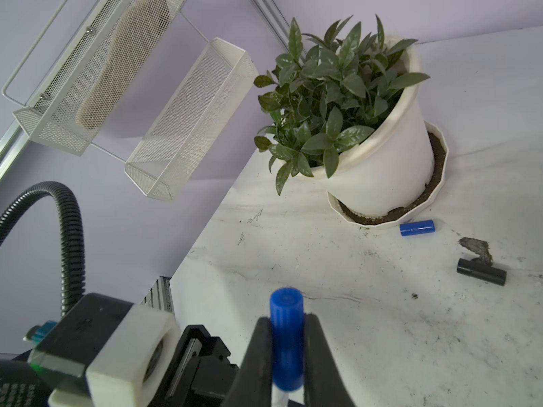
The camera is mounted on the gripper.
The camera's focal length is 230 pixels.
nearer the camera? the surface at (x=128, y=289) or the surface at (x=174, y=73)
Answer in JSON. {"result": "surface at (x=174, y=73)"}
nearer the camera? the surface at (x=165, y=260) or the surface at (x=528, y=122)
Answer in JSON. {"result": "surface at (x=528, y=122)"}
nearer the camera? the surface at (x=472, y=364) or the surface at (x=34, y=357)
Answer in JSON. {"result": "surface at (x=34, y=357)"}
